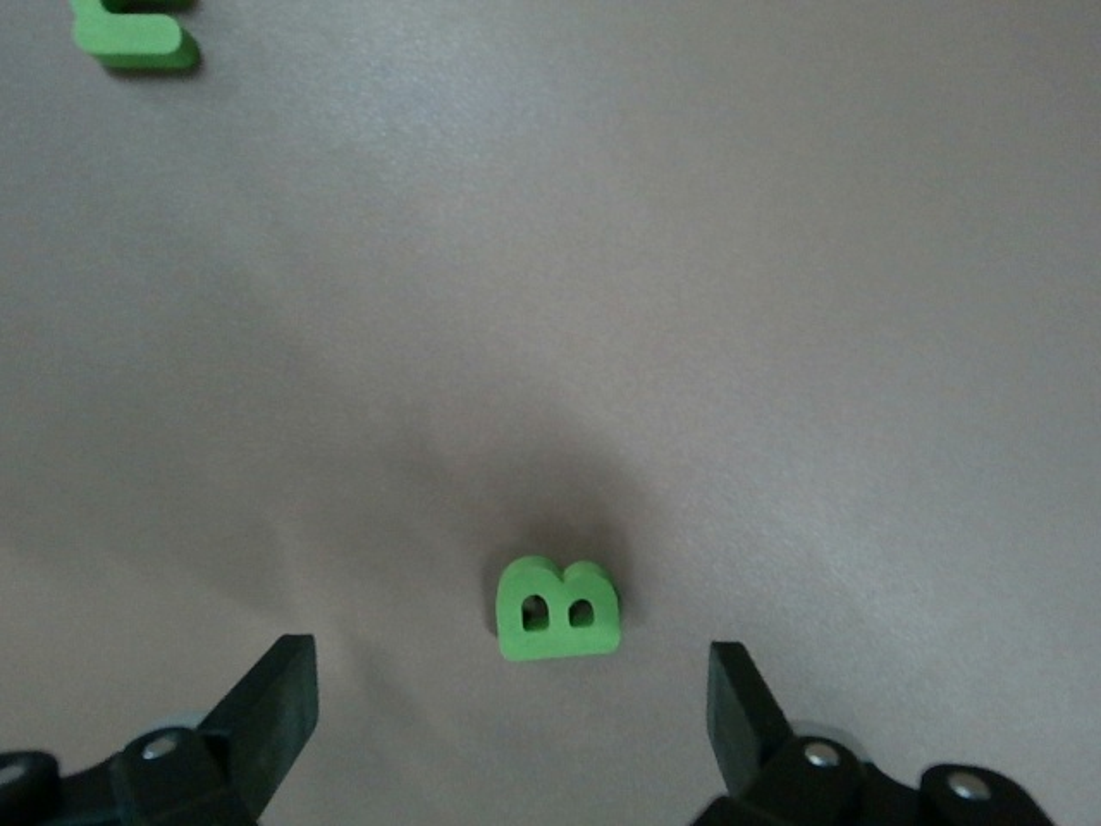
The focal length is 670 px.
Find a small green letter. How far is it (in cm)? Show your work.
Pixel: (553, 611)
Edge pixels: (496, 610), (617, 601)
Size in pixels = √((617 − 496)² + (610 − 601)²) = 121 px
True size ≈ 3.1 cm
Distance = focal length × true size ÷ size in pixels = 670 × 3.1 ÷ 121 = 17.2 cm
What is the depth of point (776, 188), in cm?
16.7
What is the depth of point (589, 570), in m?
0.172
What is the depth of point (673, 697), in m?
0.183
